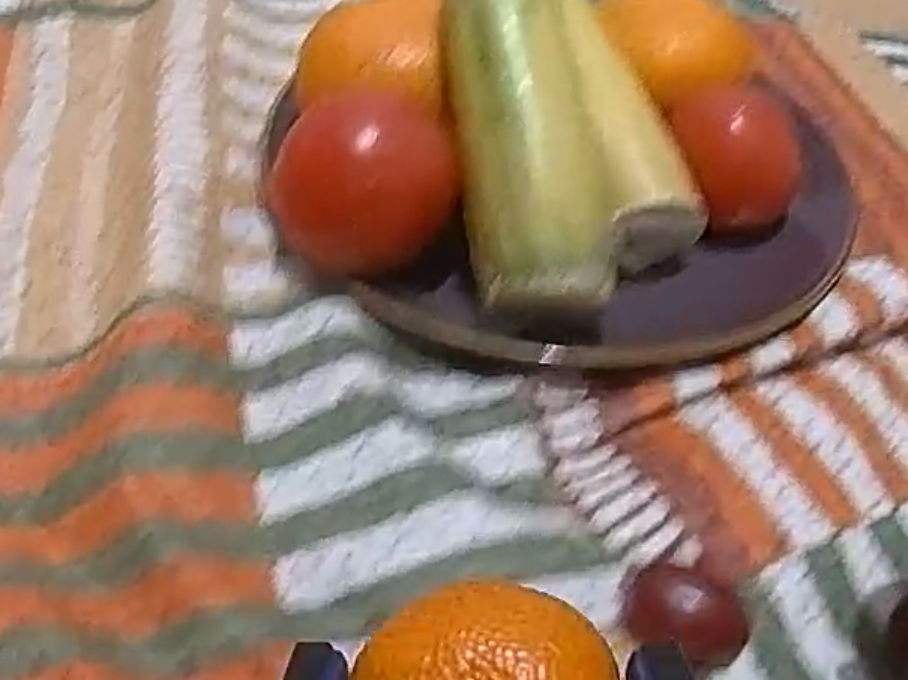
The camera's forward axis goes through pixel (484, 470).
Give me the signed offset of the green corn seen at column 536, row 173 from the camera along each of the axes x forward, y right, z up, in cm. (22.4, 1.1, 6.5)
